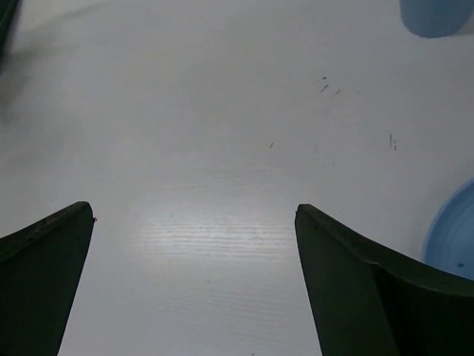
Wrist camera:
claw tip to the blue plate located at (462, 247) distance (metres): 0.280
